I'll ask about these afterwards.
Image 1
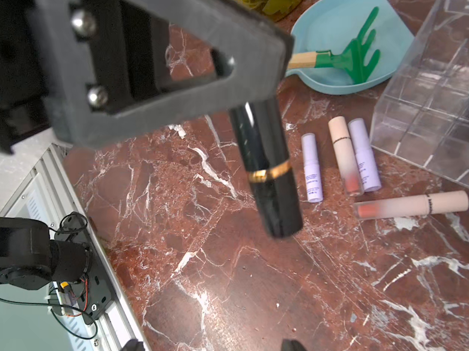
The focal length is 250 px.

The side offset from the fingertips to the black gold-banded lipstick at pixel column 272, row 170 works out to 0.024 m right.
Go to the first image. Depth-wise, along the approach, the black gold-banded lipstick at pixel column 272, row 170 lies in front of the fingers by 0.036 m.
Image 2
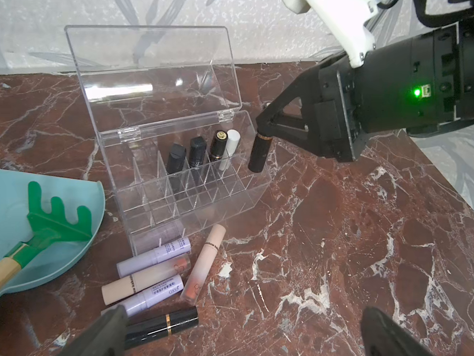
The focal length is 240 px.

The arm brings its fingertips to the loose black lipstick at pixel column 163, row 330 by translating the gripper 0.079 m left, 0.145 m down and 0.092 m forward.
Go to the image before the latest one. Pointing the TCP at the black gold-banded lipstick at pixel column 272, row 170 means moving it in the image up.
